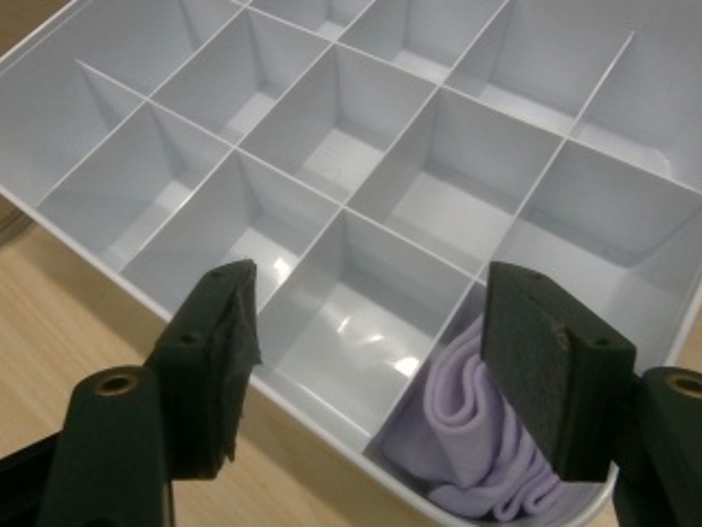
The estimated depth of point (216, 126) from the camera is 28.7 cm.
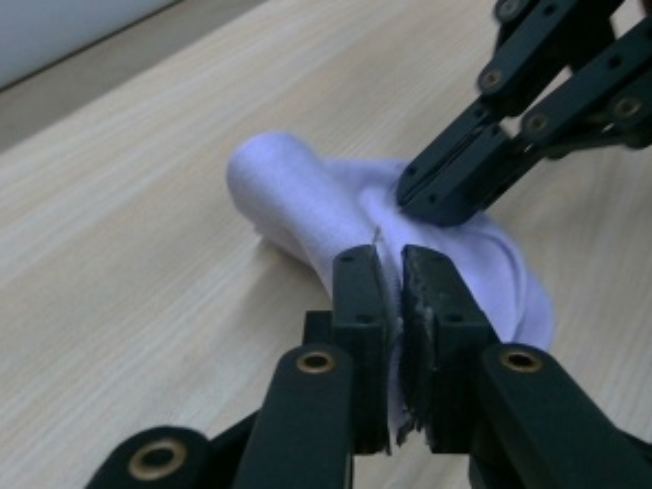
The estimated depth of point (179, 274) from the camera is 16.4 cm.
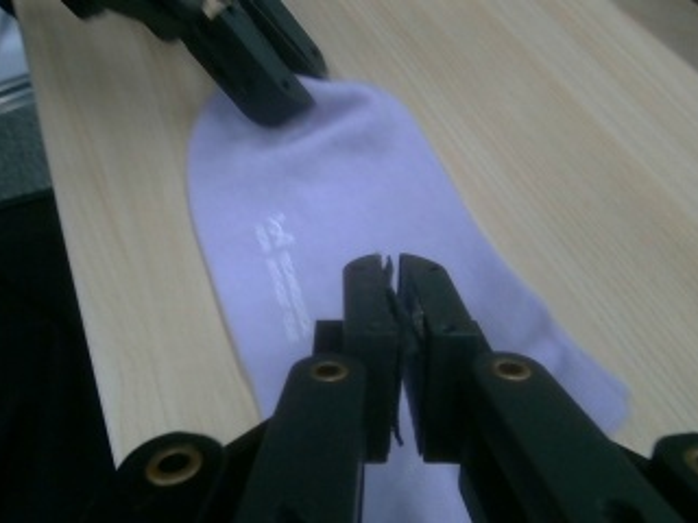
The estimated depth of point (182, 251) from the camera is 15.2 cm.
